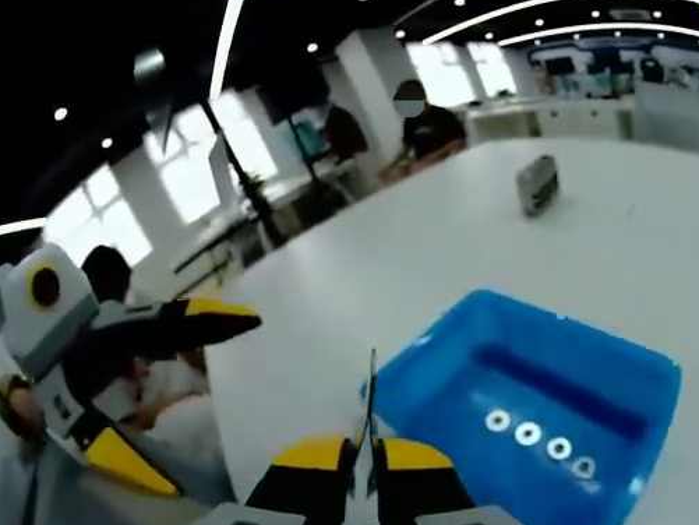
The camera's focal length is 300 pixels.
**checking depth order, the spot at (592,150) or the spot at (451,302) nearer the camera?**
spot at (451,302)

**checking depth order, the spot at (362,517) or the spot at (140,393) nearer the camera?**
spot at (362,517)

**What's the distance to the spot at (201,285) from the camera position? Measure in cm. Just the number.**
379.1

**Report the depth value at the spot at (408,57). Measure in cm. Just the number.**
336.2

